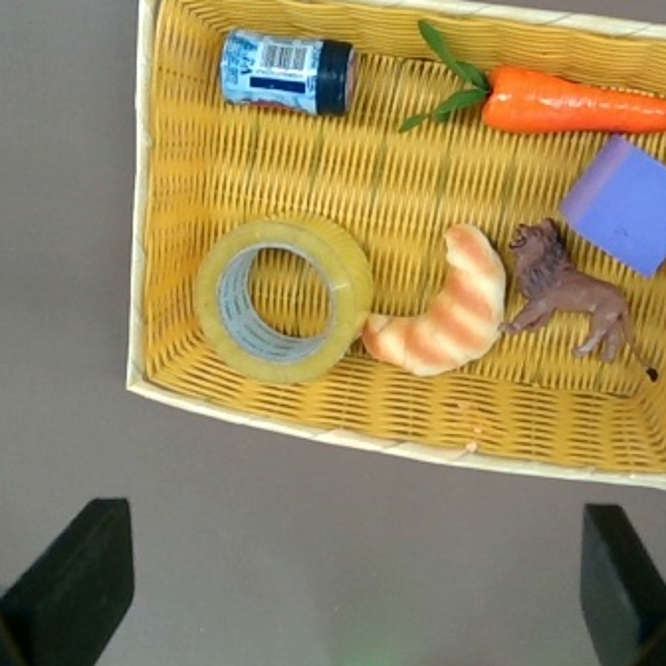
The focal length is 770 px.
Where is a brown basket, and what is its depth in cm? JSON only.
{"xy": [532, 409], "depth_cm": 53.6}
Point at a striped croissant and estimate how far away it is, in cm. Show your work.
Pixel: (431, 343)
Edge pixels: (400, 366), (497, 256)
Apparent size = √((497 − 400)² + (366 − 256)²) = 147 px
Real size ≈ 10.1 cm
Depth = focal length × real size ÷ apparent size = 770 × 10.1 ÷ 147 = 52.9 cm
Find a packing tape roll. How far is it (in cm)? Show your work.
Pixel: (244, 339)
Edge pixels: (195, 298), (371, 298)
Apparent size = 371 − 195 = 176 px
Real size ≈ 11.7 cm
Depth = focal length × real size ÷ apparent size = 770 × 11.7 ÷ 176 = 51.2 cm
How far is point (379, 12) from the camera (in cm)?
45.0
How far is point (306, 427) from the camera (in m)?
0.505
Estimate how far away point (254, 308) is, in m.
0.562
